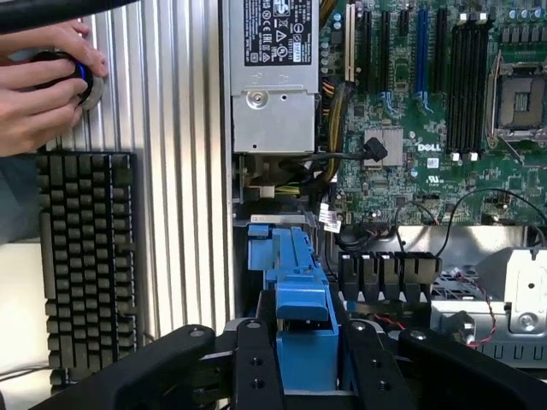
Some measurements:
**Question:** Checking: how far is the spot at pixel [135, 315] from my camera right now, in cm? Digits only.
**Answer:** 45.2

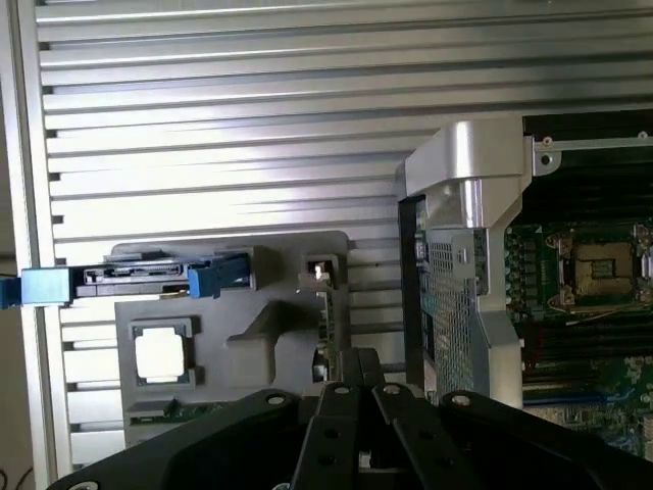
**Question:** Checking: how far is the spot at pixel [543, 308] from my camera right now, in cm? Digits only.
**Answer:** 36.0

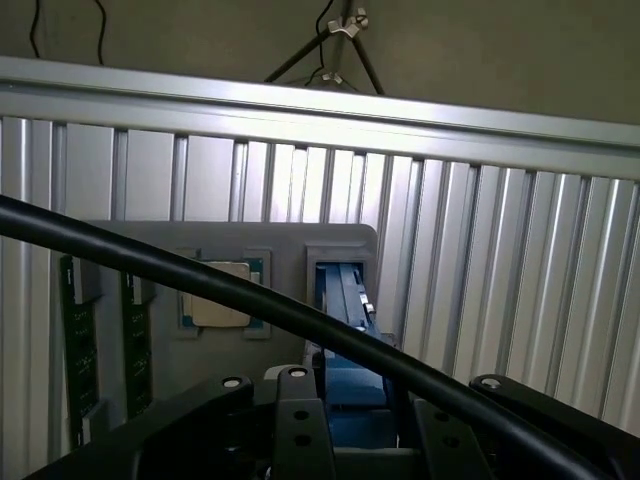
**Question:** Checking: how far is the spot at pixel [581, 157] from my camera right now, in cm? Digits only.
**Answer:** 27.4

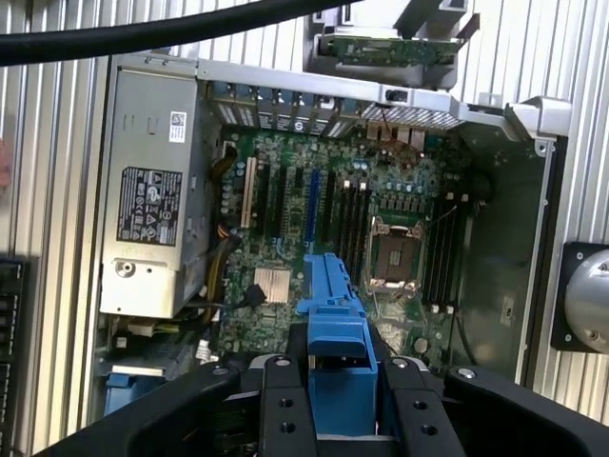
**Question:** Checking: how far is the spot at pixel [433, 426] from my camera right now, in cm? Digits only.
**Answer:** 7.8

